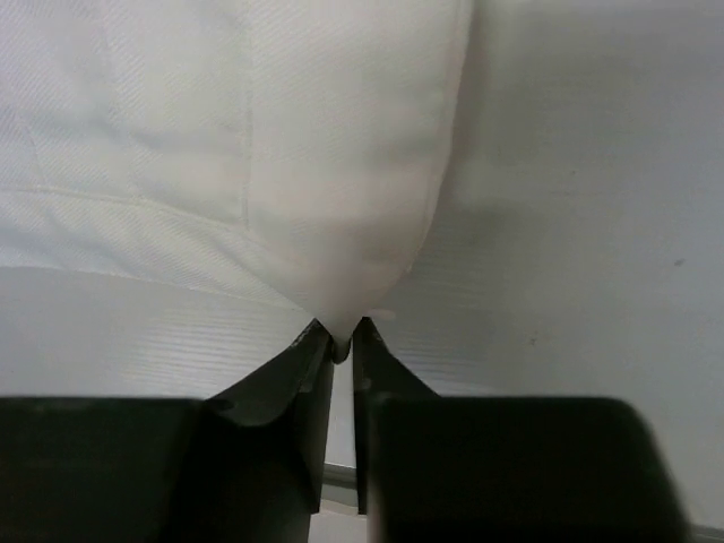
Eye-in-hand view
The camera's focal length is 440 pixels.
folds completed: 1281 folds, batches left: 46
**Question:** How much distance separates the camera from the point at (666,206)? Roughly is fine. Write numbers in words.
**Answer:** Five inches.

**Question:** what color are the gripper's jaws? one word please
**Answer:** black

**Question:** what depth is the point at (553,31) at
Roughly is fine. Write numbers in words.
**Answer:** Four inches.

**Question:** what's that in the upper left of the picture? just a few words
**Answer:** a piece of white cloth

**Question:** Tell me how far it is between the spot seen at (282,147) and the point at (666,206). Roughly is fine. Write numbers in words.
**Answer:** Four inches.

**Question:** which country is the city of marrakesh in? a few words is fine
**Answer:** morocco

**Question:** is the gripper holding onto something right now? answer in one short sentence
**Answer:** yes, it's pinching a bit of fabric.

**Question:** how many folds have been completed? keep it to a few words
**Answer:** 1281 folds

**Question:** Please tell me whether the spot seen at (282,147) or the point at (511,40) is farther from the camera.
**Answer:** The spot seen at (282,147).

